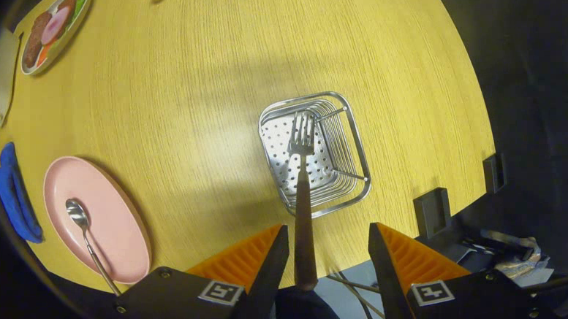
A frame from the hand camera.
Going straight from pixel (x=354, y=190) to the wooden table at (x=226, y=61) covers 246 mm.
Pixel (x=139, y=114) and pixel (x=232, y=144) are 130 mm apart.
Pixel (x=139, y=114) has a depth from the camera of 259 mm.
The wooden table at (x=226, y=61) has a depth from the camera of 269 mm.
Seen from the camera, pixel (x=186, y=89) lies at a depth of 265 mm.
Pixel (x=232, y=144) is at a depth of 276 mm.
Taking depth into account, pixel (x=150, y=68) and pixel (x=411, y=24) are 409 mm apart.
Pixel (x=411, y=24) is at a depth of 297 mm.
